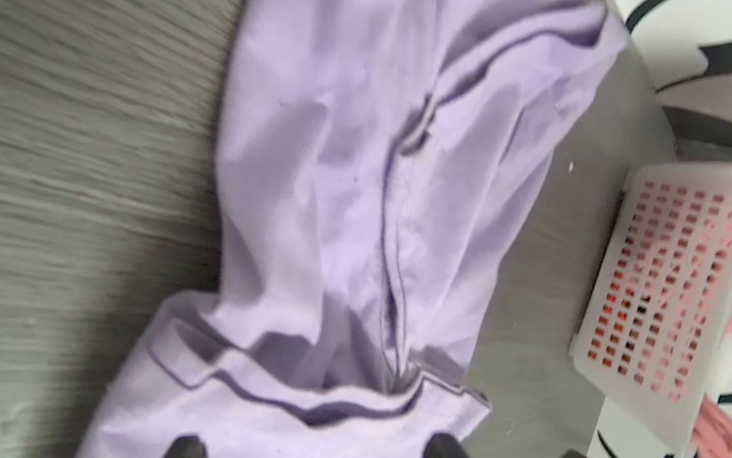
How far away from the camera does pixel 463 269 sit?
304 millimetres

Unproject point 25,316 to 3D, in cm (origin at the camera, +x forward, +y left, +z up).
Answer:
(13.5, 9.0, -2.1)

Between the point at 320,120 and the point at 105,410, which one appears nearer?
the point at 105,410

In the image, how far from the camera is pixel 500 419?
17.81 inches

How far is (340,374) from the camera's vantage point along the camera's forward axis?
216mm

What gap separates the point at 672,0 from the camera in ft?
1.428

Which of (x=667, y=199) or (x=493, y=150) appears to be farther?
(x=667, y=199)

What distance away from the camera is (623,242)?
52.4 centimetres

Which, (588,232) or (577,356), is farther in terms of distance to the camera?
(577,356)

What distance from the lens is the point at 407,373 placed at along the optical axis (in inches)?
10.08

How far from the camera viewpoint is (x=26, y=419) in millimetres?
144

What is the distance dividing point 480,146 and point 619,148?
288mm

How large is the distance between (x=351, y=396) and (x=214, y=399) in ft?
0.206

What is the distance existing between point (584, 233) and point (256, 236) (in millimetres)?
389

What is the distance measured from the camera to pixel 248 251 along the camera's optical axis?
0.169 m

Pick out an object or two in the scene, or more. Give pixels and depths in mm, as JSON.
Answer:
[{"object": "lavender t-shirt", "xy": [361, 169], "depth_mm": 206}]

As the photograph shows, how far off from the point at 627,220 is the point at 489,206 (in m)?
0.280

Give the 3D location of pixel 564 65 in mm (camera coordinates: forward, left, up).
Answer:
(304, -109, 87)
